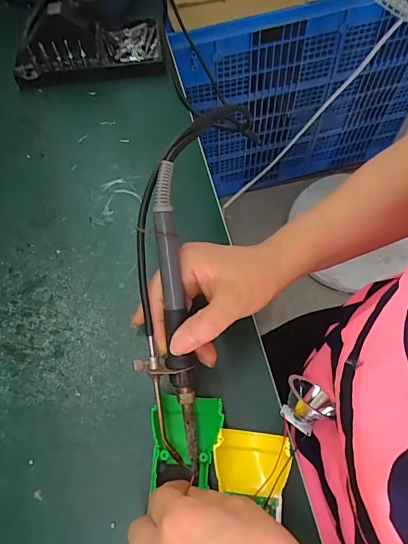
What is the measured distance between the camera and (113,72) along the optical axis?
0.449m

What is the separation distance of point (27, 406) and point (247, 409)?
171 mm

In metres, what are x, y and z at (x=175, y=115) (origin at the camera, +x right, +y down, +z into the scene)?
(-0.030, -0.164, 0.434)

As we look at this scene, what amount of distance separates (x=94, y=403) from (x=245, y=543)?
0.161m

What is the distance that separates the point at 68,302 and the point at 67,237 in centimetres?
6.4

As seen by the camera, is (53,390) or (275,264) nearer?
(275,264)

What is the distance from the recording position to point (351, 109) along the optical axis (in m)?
1.046

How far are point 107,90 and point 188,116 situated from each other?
94 mm

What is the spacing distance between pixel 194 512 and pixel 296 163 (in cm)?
110.0

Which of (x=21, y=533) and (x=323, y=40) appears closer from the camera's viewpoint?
(x=21, y=533)

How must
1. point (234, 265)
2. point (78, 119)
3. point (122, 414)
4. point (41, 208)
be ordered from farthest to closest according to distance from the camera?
point (78, 119)
point (41, 208)
point (122, 414)
point (234, 265)

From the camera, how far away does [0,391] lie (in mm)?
324

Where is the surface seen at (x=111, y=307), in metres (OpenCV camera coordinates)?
(-0.079, 0.031, 0.351)

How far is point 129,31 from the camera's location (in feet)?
1.535

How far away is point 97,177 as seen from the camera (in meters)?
0.406

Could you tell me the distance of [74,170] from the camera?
1.337 ft

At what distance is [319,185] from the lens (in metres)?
1.228

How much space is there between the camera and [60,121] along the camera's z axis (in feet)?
1.425

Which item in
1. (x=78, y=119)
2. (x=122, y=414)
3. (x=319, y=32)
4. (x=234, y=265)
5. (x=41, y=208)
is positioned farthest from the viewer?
(x=319, y=32)

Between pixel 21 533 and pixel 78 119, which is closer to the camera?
pixel 21 533

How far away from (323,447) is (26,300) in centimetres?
27.4

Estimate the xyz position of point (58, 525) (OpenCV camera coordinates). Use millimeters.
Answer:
(-103, 179, 286)

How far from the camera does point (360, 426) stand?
21.5 centimetres
